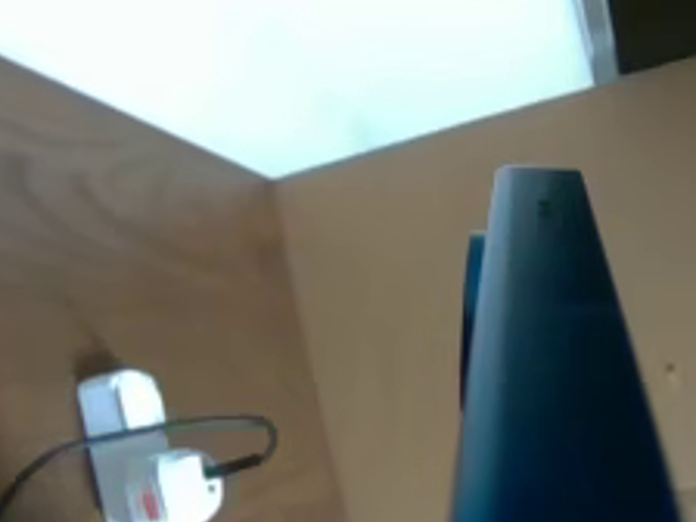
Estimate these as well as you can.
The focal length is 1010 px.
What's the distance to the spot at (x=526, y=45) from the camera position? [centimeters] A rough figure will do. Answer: 86 centimeters
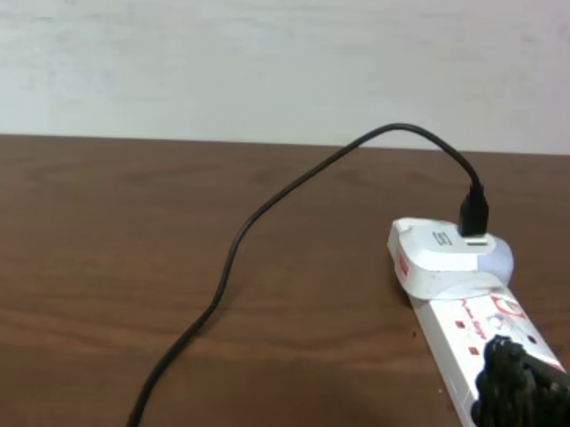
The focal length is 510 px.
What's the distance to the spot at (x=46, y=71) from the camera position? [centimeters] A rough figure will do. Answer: 56 centimeters
